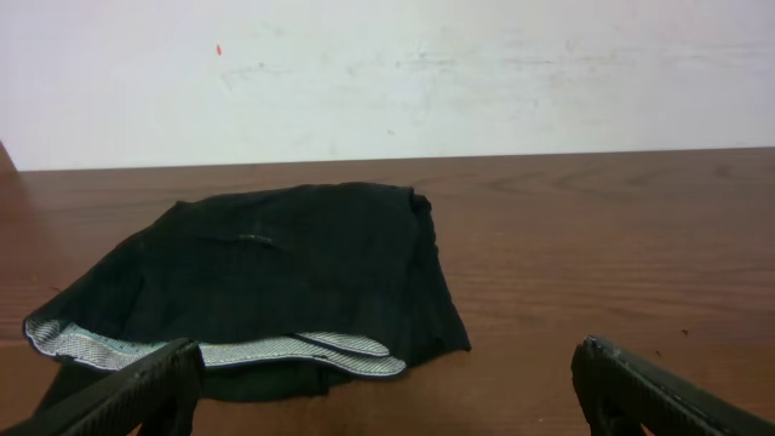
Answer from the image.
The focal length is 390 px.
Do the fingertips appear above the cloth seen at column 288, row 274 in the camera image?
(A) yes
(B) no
(B)

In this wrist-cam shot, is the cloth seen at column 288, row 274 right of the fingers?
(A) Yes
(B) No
(B)

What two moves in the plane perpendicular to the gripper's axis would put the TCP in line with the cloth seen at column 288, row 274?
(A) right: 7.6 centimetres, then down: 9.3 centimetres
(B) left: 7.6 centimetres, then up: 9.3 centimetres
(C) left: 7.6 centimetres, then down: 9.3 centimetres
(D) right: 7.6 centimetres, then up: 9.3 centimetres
(C)

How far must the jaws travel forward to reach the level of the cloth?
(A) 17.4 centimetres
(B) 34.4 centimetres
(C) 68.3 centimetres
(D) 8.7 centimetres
(A)

